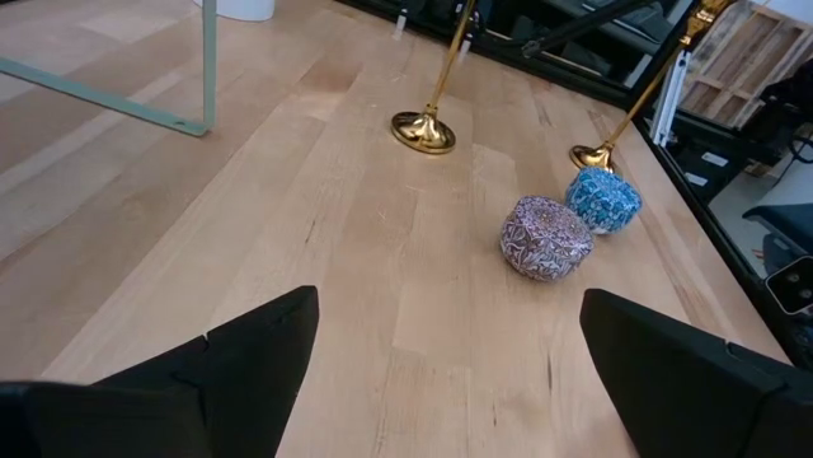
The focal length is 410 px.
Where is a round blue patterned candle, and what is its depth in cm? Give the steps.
Position in the image: (602, 197)
Opposite edges: (577, 174), (627, 223)
Span in the image = sqrt((627 - 577)^2 + (223 - 174)^2) = 70 px
Actual span: about 6.3 cm
Distance from the camera = focal length * actual span / span in the image = 410 * 6.3 / 70 = 36.9 cm
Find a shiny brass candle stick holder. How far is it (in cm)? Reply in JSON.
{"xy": [422, 132], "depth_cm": 40.0}
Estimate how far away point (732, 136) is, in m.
0.731
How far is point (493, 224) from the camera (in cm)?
34.6
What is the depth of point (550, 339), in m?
0.273
